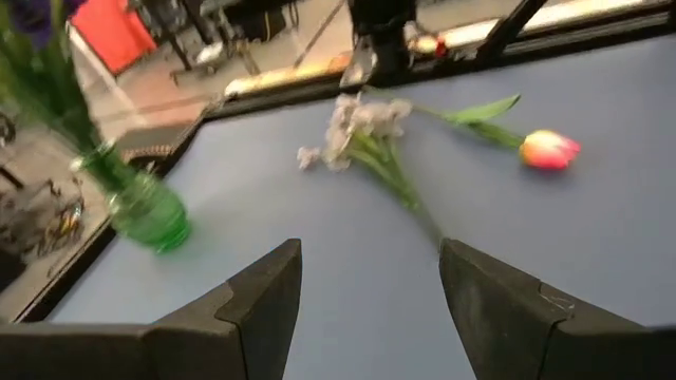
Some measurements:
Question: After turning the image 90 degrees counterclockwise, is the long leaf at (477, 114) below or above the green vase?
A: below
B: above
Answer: B

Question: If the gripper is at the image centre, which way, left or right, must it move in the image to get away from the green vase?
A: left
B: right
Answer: B

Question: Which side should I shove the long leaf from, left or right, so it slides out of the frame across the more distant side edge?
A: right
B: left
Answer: A

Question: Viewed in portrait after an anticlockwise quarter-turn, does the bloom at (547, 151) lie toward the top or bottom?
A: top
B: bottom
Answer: A

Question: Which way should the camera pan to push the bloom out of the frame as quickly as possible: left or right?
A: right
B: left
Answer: B

